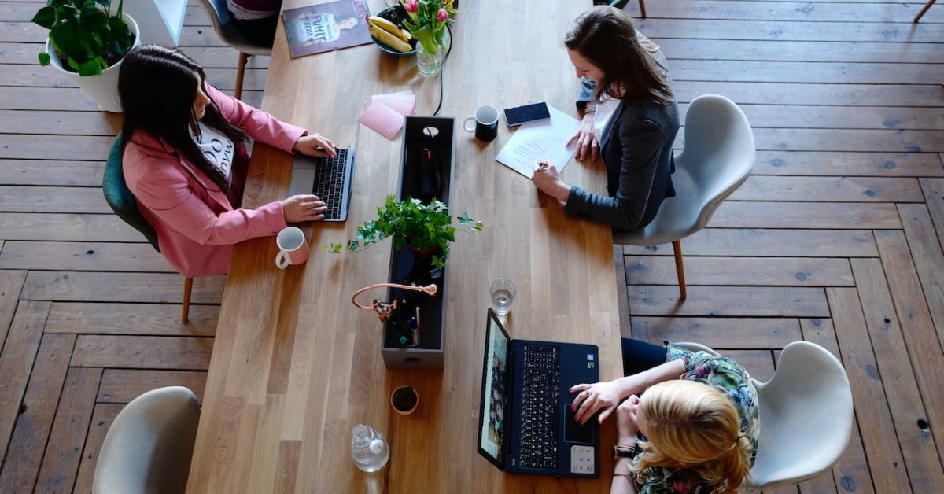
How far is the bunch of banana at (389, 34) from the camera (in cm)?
233.6
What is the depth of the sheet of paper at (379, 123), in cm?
220.3
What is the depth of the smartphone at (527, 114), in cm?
223.1
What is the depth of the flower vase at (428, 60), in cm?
232.8
